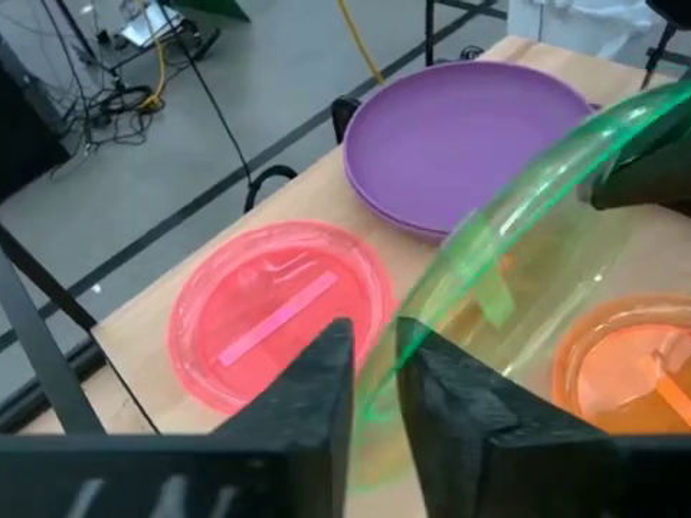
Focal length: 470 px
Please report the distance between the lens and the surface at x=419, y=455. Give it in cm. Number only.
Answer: 9.1
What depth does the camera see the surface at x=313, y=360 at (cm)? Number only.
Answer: 8.1
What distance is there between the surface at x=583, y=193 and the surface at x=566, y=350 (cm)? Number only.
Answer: 19.1
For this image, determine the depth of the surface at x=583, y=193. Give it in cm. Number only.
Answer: 16.3
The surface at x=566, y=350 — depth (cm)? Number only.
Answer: 32.0
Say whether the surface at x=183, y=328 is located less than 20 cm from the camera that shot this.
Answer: no
